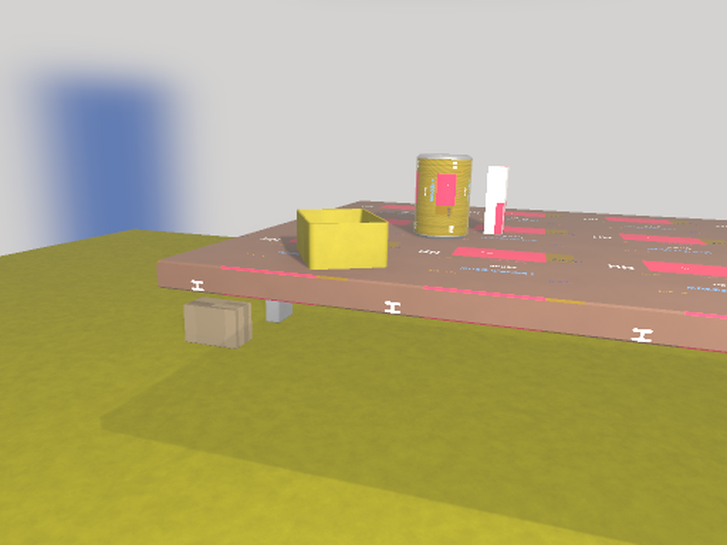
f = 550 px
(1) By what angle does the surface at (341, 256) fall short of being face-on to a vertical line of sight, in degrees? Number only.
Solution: 90
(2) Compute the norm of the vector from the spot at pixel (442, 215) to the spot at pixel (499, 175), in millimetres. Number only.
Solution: 112
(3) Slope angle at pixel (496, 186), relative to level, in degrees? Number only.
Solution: 90
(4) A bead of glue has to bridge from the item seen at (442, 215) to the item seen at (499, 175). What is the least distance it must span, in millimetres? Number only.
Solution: 32
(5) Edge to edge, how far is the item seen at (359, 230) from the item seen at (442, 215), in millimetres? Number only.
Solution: 108
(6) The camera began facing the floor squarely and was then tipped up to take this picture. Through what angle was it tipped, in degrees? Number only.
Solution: 77
